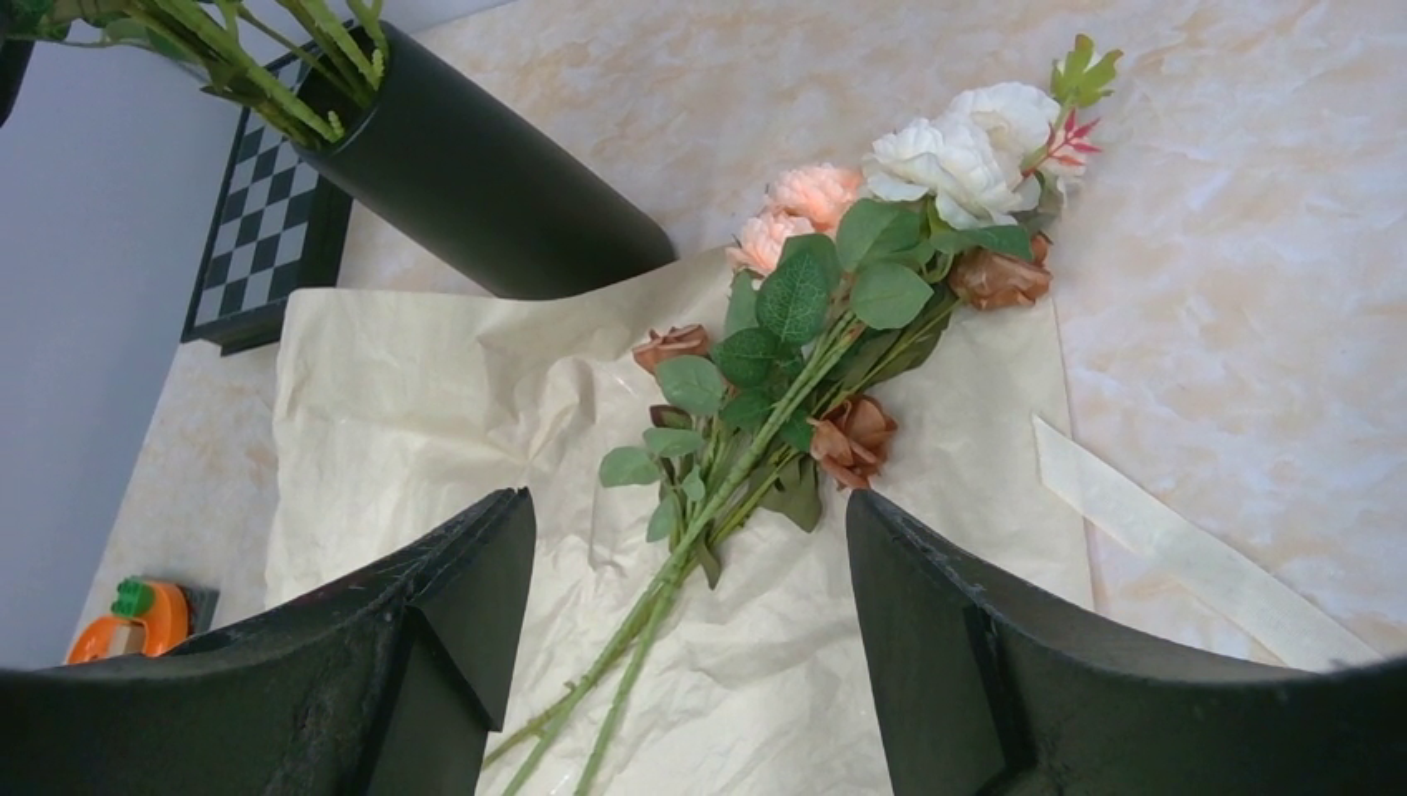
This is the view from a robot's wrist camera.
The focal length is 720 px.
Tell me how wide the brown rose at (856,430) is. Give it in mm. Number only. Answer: 40
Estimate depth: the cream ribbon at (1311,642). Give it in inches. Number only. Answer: 10.6
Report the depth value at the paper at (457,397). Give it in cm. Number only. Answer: 44.8
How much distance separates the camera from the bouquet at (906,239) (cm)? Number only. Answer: 33.0
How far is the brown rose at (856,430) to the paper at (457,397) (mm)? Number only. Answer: 249
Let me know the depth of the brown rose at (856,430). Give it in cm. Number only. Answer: 35.3
